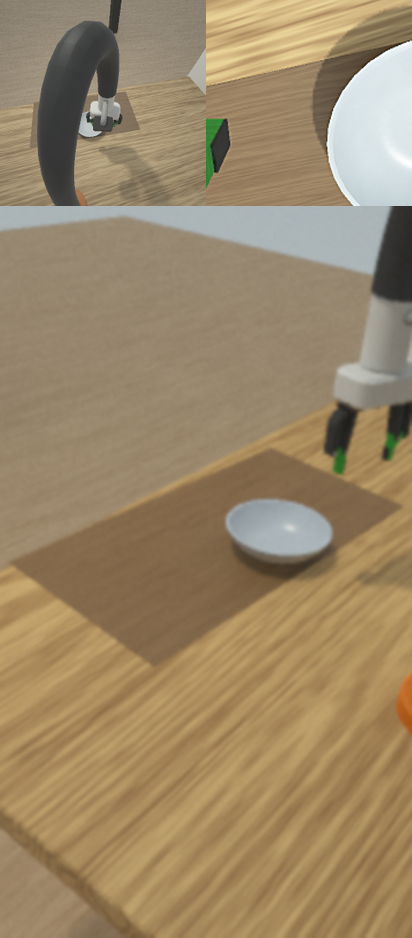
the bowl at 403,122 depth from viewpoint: 28 centimeters
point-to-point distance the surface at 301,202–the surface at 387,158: 7 centimeters
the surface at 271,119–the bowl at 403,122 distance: 8 centimeters
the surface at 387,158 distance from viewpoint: 28 centimeters
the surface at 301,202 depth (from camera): 31 centimeters
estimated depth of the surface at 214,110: 29 centimeters
